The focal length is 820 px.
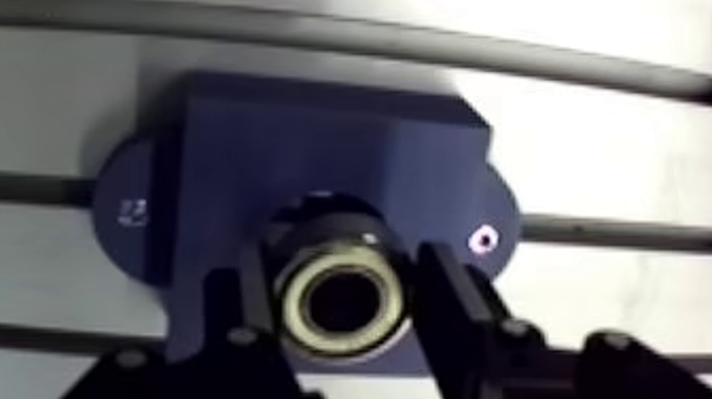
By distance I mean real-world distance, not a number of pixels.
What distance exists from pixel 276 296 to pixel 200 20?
7.7cm

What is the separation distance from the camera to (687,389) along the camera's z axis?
12.7cm

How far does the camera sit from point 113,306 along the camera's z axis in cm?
22.8

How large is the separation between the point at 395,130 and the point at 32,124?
0.308 ft

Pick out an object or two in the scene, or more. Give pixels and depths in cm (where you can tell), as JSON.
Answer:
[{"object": "dark blue housing", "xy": [251, 166], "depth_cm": 19.1}, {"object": "metal ring bearing", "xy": [342, 300]}]

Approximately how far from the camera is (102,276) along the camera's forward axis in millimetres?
224

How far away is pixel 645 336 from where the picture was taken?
0.270 meters

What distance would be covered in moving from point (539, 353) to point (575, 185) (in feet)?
0.369

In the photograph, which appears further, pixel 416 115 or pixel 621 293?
pixel 621 293

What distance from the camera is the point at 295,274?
17.3 cm

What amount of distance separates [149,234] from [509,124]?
0.104 meters

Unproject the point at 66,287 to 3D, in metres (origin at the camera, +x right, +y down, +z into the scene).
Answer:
(-0.083, 0.026, 0.223)

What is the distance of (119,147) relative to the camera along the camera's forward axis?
20.6 cm

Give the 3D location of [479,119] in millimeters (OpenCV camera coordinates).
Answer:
(32, -20, 204)

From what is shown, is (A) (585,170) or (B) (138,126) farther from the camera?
(A) (585,170)

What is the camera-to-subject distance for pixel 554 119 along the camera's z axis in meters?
0.230

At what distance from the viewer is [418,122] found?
0.641 feet

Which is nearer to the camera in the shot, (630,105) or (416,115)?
(416,115)
